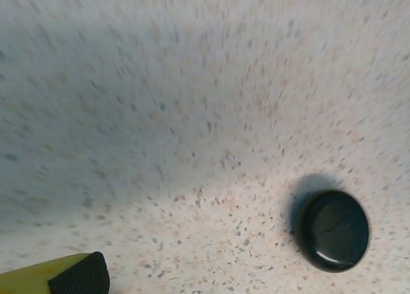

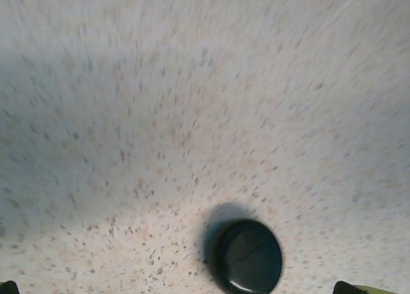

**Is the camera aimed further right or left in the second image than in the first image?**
right

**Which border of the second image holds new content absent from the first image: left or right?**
right

